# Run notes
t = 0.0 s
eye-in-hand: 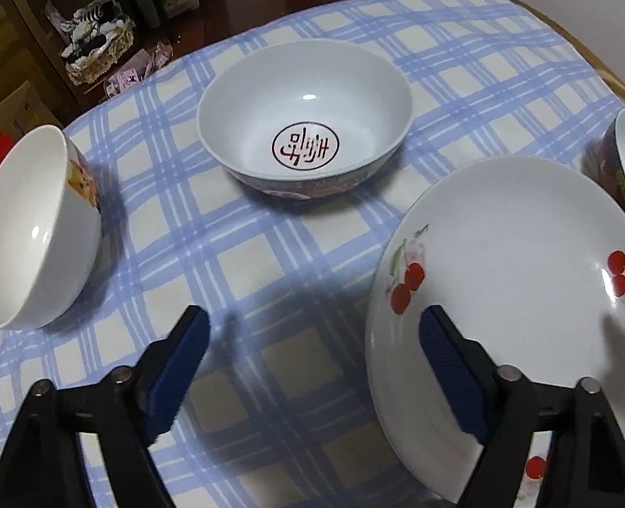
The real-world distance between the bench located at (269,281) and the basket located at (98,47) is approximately 41.6 inches.
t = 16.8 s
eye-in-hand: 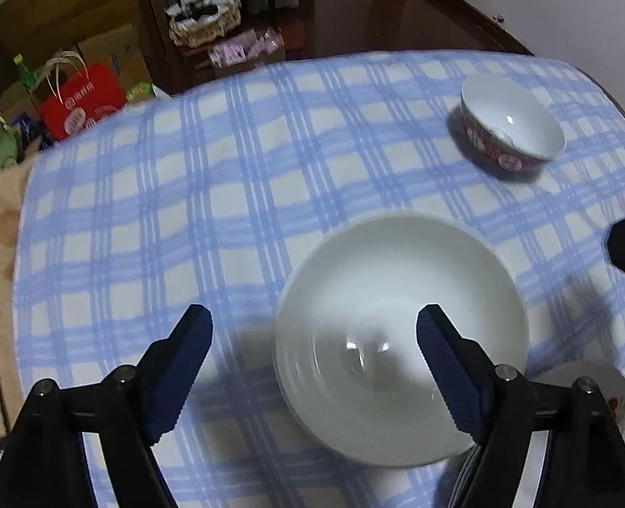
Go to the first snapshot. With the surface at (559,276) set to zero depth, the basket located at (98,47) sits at 20.4 inches.
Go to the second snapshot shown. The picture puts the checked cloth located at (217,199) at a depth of 9.6 inches.
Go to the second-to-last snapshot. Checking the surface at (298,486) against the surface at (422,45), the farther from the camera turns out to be the surface at (422,45).
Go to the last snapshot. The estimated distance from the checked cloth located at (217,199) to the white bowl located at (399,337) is 6.8 inches.
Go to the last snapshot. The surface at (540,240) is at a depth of 8.5 inches.
